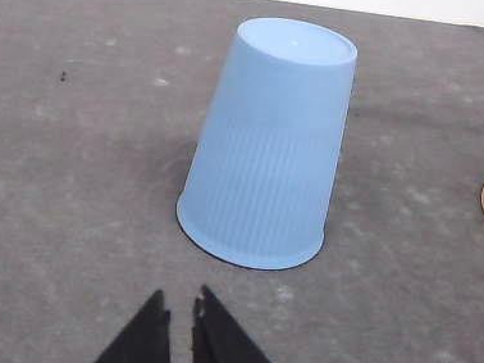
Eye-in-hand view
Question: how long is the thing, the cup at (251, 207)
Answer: Approximately 12.7 cm.

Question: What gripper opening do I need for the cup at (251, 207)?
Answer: Approximately 6.8 cm.

